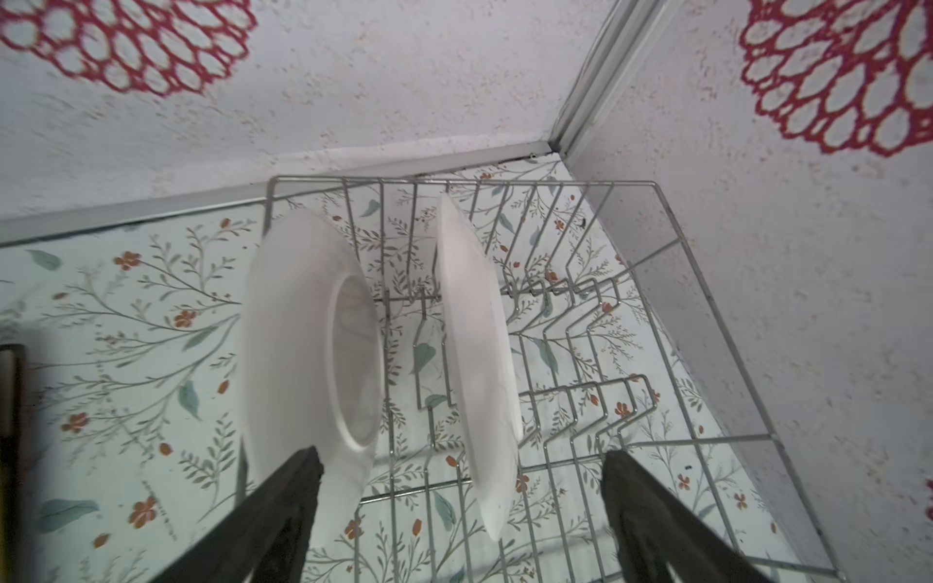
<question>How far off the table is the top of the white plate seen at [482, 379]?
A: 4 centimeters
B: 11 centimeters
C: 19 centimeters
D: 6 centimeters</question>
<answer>C</answer>
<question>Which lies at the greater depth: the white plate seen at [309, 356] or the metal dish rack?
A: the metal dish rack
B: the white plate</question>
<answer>A</answer>
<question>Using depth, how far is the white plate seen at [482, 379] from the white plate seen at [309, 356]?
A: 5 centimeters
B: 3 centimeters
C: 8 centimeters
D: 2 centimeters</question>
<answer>C</answer>
